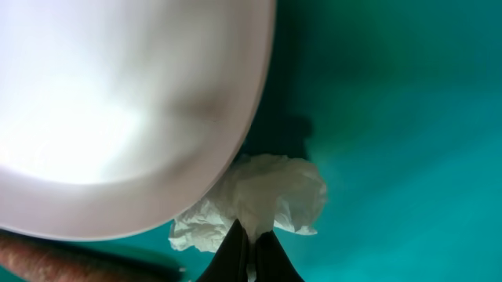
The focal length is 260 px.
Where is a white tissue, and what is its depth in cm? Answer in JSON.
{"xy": [269, 192], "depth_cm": 8.6}
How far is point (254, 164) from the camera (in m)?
0.097
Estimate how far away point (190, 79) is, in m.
0.088
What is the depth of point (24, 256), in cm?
13.9
